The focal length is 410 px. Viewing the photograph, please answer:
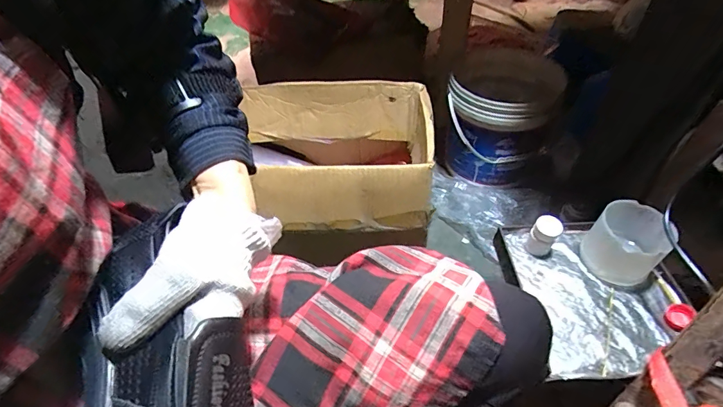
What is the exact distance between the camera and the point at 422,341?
0.32 meters

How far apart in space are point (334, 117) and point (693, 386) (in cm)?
71.5

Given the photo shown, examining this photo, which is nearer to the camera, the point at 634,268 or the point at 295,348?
the point at 295,348

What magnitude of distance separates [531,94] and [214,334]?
0.98 meters

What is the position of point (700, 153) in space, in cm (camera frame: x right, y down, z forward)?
(42.8, -6.4, 51.2)

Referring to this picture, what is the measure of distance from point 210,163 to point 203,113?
0.04 meters

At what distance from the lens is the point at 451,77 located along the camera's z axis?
930 millimetres

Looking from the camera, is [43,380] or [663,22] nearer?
[43,380]

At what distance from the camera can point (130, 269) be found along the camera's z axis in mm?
272

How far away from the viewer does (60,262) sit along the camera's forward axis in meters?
0.21

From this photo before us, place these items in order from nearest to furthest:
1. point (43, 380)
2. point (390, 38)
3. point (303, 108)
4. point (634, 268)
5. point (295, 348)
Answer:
point (43, 380), point (295, 348), point (634, 268), point (303, 108), point (390, 38)

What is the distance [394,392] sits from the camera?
1.040 ft

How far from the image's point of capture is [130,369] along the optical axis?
9.29 inches

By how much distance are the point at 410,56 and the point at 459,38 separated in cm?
13.7

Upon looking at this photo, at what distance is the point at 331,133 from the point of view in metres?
0.89

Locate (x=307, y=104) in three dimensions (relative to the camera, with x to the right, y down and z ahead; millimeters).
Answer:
(-117, -214, 873)

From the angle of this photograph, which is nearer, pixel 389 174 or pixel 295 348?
pixel 295 348

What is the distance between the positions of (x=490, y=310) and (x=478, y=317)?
0.036 ft

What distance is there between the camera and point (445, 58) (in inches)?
45.64

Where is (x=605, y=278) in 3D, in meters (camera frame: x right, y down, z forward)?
(0.343, 0.106, 0.570)

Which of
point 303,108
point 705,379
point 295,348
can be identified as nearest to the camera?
point 295,348

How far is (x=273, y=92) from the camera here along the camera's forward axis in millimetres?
877

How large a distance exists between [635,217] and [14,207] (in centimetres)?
66.8
